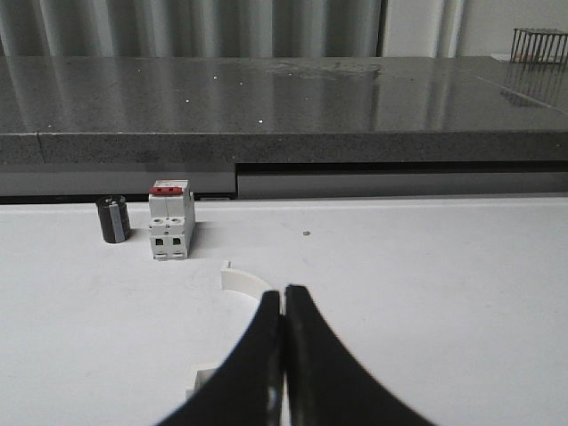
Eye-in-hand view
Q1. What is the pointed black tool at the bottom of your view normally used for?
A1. Gripping and picking up objects

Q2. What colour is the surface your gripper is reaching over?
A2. The surface is white.

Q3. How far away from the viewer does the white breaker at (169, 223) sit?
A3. 17.1 inches.

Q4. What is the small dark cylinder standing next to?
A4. A white block with a red top

